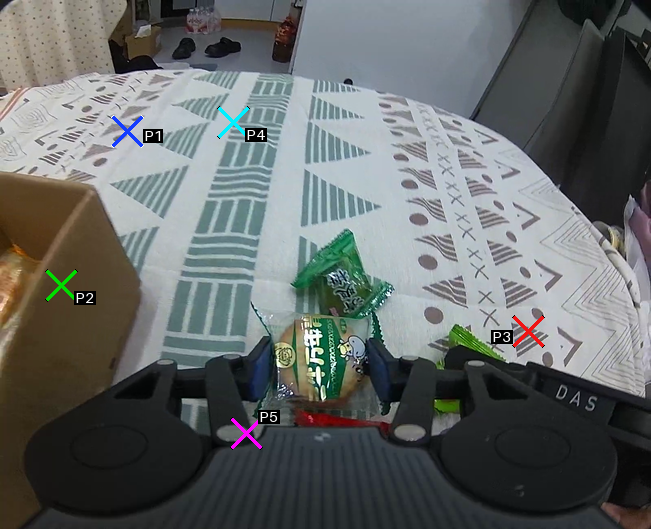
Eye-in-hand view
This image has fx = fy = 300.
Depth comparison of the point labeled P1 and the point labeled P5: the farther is the point labeled P1.
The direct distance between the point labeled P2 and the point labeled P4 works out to 28 centimeters.
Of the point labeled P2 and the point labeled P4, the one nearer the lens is the point labeled P2.
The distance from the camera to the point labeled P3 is 22 centimeters.
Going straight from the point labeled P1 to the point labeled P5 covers 36 centimeters.
